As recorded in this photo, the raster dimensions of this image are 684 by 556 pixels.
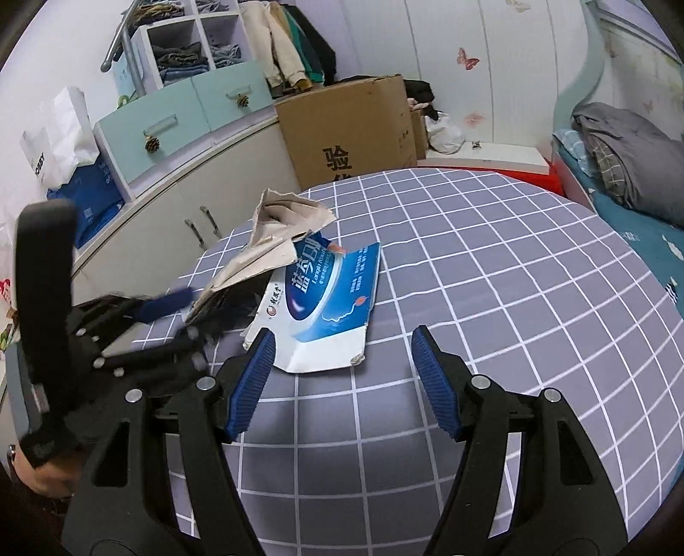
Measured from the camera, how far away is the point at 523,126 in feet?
3.42

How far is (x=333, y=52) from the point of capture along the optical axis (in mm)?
1046

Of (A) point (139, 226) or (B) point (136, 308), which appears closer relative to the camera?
(B) point (136, 308)

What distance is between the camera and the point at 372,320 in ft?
0.61

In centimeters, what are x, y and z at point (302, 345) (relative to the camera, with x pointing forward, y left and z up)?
(17.5, 2.7, -5.5)

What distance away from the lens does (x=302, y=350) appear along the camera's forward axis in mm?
173

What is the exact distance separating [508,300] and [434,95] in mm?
1452

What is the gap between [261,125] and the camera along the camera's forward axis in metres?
0.89

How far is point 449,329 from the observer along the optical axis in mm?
164

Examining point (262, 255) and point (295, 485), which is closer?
point (295, 485)

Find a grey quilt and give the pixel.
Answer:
(633, 150)

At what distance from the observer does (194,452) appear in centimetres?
4.5

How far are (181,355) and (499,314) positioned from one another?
0.656 feet

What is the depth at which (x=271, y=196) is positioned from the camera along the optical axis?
8.61 inches

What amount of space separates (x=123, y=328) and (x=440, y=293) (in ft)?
0.77

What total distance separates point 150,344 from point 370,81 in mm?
886

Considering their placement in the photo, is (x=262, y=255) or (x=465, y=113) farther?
(x=465, y=113)

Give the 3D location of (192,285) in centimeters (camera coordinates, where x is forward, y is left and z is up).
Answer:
(27.8, 17.7, -2.3)

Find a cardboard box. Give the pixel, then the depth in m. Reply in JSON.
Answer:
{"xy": [346, 133], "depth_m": 0.865}
